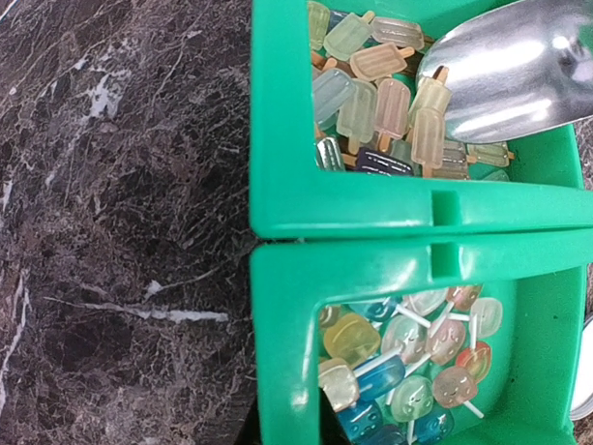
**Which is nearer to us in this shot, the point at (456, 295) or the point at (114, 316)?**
the point at (456, 295)

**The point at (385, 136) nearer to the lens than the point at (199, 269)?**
yes

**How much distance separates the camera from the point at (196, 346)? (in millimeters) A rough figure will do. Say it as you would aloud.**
one hundred sixty millimetres

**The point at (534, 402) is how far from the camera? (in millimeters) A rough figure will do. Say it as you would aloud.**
one hundred thirty-two millimetres

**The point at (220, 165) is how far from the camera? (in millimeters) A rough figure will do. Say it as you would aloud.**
one hundred sixty-two millimetres

